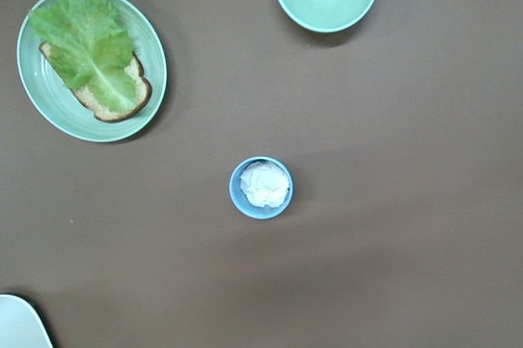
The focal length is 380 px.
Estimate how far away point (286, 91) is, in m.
0.542
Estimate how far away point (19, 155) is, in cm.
55.5
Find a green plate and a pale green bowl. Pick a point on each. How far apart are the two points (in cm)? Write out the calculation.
Green plate: pixel (29, 82), depth ≈ 51.2 cm
Pale green bowl: pixel (326, 4), depth ≈ 50.4 cm
Gap across the image ≈ 42.3 cm
Depth gap = 51.2 - 50.4 = 0.8 cm
Total distance = √(gap across the image² + depth gap²) = √(42.3² + 0.8²) = 42.3 cm
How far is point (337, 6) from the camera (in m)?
0.503
